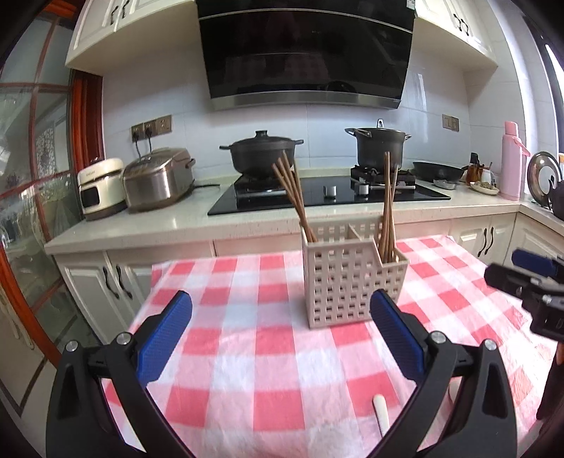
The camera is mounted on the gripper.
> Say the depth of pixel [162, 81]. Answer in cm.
around 81 centimeters
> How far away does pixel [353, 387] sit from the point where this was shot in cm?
around 20 centimeters
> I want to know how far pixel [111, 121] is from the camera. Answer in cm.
around 84 centimeters
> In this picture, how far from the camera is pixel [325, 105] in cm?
around 93 centimeters
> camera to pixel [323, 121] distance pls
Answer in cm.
around 96 centimeters
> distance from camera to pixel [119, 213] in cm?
around 73 centimeters
